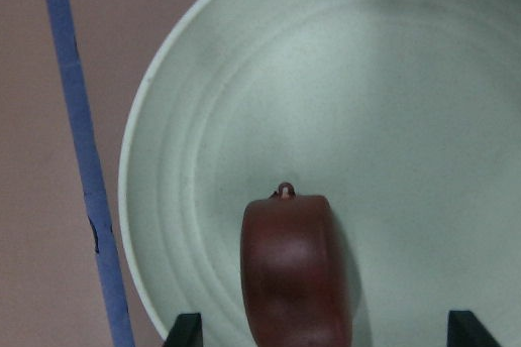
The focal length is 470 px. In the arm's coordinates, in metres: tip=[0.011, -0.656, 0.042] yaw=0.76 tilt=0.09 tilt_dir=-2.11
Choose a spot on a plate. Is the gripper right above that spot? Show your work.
Plate: pixel (406, 69)
Spot straight below the gripper: (322, 326)
Gap right in the image ≈ 0.032 m
Gap up in the image ≈ 0.089 m
Image right, in the arm's axes = (cos(yaw), sin(yaw)) = (cos(0.76), sin(0.76)) = (0.725, 0.689)
Image up, in the arm's axes = (-sin(yaw), cos(yaw)) = (-0.689, 0.725)
Move = gap right · image right + gap up · image up = 0.032 · (0.725, 0.689) + 0.089 · (-0.689, 0.725) = (-0.038, 0.087) m
New position = tip + move = (0.011, -0.656) + (-0.038, 0.087) = (-0.027, -0.569) m
Distance to move = √((-0.038)² + 0.087²) = 0.095 m
Lined up (within 0.02 m)? 0.095 ≥ 0.02, so no
